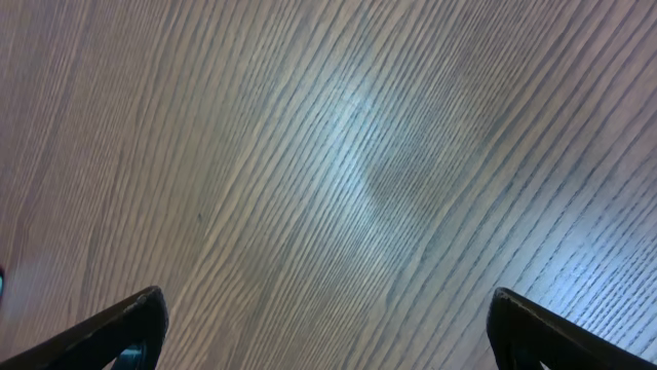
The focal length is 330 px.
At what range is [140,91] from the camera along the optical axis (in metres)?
0.311

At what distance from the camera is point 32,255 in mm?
383

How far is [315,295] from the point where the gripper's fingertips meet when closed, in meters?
0.202

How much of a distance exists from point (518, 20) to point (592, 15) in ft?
0.136

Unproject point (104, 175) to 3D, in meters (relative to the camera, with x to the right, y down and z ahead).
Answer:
(-0.226, -0.008, 0.337)

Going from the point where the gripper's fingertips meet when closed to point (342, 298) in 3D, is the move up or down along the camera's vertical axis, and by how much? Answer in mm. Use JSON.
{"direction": "down", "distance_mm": 62}

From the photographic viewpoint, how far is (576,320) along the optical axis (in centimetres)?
23.2

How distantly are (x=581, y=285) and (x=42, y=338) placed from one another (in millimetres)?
556

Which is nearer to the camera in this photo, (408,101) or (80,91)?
(408,101)

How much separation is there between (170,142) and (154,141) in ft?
0.062

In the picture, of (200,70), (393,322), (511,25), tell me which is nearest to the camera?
(511,25)

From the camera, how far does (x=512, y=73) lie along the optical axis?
0.224 meters

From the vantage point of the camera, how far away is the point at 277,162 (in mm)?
281

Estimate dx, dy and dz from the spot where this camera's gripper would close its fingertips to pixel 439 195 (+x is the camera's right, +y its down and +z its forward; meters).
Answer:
(0.085, -0.026, 0.153)

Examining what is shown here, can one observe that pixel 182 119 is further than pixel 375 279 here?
Yes

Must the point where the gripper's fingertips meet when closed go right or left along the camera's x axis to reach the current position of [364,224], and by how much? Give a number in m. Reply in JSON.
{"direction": "right", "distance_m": 0.032}

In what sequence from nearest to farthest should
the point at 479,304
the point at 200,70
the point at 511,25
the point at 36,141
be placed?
the point at 511,25
the point at 479,304
the point at 200,70
the point at 36,141

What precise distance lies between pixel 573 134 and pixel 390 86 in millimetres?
126

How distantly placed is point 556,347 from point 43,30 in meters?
0.467

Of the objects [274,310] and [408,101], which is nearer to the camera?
[408,101]

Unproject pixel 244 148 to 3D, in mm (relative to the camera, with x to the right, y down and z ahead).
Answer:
(-70, -30, 288)

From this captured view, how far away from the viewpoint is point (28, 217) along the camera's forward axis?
14.83 inches

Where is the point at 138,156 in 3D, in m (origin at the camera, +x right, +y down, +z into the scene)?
(-0.182, -0.026, 0.322)

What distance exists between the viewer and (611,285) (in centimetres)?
22.4

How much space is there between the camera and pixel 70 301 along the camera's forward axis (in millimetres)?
375

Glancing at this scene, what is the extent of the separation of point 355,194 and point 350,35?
0.122 m

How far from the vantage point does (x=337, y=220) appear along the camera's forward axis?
0.273 meters
